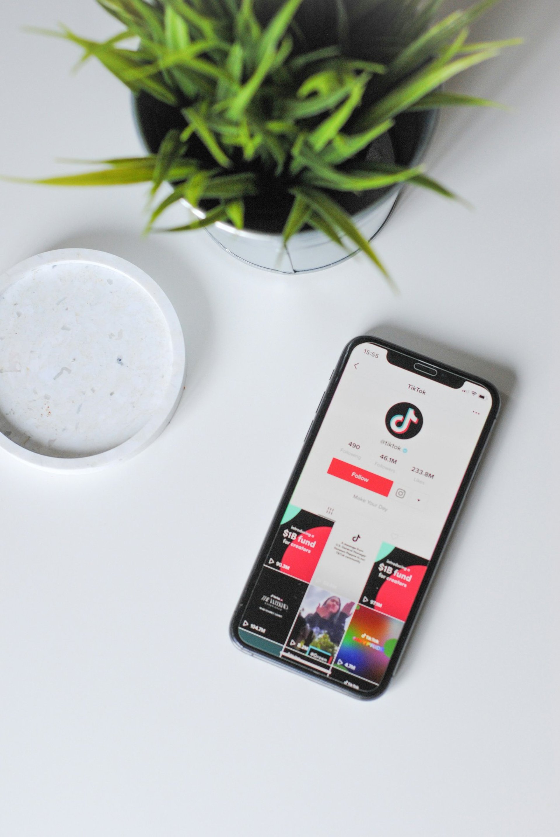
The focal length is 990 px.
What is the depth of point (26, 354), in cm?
41.8
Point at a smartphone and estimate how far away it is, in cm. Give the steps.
Pixel: (366, 517)
Opposite edges: (300, 673), (428, 359)
Span in the image = √((428 - 300)² + (673 - 359)²) = 339 px
True span ≈ 14.2 cm
Depth = focal length × true span / span in the image = 990 × 14.2 / 339 = 41.5 cm
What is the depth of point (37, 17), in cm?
42.0
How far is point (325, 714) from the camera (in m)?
0.411
